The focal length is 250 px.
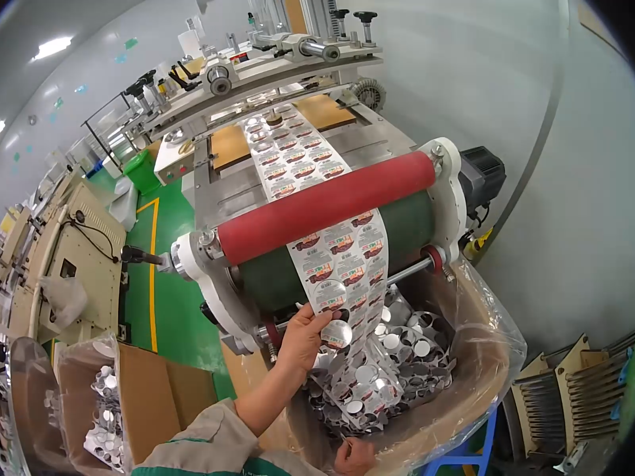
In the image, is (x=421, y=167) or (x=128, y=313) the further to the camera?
(x=128, y=313)

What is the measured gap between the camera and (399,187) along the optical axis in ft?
1.215

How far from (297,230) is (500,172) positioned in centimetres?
55.7

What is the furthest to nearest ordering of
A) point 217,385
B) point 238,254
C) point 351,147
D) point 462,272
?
1. point 217,385
2. point 462,272
3. point 351,147
4. point 238,254

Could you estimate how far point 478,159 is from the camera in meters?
0.504

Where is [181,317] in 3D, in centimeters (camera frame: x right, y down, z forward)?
(-101.4, 59.2, 155.6)

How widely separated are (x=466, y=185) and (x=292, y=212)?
1.387 feet

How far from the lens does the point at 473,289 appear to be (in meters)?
0.561

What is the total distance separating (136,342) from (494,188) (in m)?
2.217

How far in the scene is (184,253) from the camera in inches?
12.91

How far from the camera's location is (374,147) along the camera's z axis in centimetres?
50.2

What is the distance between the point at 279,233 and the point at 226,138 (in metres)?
0.435

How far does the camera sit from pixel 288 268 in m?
0.428

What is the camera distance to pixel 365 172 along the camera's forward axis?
36.6 cm

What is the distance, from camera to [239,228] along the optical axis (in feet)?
1.140

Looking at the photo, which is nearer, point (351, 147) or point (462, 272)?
point (351, 147)

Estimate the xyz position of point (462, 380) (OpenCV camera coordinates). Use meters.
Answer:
(0.475, 0.447, 0.585)

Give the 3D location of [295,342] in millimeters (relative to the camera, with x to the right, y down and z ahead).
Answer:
(-32, 157, 343)

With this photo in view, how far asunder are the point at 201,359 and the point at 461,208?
62.96 inches

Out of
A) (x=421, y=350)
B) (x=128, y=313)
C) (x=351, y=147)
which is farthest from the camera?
(x=128, y=313)

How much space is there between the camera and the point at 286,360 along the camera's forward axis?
1.072 feet

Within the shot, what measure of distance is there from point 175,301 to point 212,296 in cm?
162.3

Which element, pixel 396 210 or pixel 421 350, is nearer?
pixel 396 210
